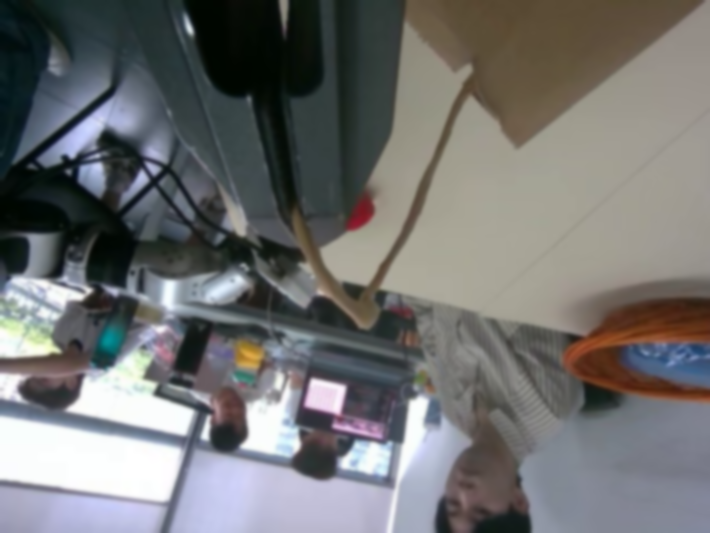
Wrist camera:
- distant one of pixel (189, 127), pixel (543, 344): Pixel (543, 344)
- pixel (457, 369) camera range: 100.4 centimetres
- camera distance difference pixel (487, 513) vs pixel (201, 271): 42.4 centimetres
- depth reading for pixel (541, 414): 90.3 centimetres
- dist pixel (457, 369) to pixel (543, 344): 19.3 centimetres
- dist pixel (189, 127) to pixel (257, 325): 116.9 centimetres
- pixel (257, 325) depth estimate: 119.2 centimetres
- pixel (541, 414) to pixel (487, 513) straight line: 22.8 centimetres
